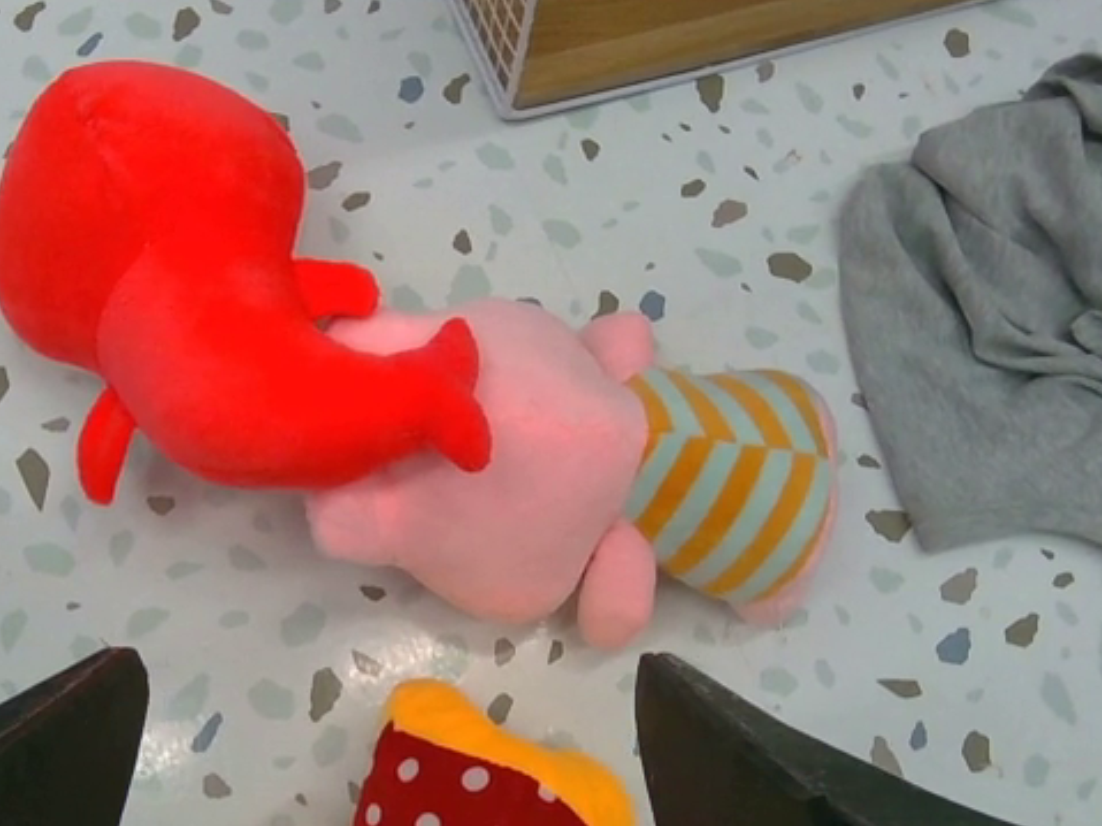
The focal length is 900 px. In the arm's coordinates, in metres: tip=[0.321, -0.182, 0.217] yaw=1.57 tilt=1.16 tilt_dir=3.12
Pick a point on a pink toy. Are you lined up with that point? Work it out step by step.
Pink toy: at (636, 470)
Where the gripper would land if lowered vertically: (385, 748)
Error right in the image ≈ 0.083 m
Error up in the image ≈ 0.090 m
Image right, in the arm's axes = (cos(yaw), sin(yaw)) = (cos(1.57), sin(1.57)) = (0.001, 1.000)
Image up, in the arm's axes = (-sin(yaw), cos(yaw)) = (-1.000, 0.001)
Move = error right × image right + error up × image up = 0.083 × (0.001, 1.000) + 0.090 × (-1.000, 0.001) = (-0.090, 0.083) m
Goal = tip + move = (0.321, -0.182) + (-0.090, 0.083) = (0.231, -0.099) m
Length of the move = √((-0.090)² + 0.083²) = 0.122 m
Lined up (within 0.02 m)? 0.122 ≥ 0.02, so no
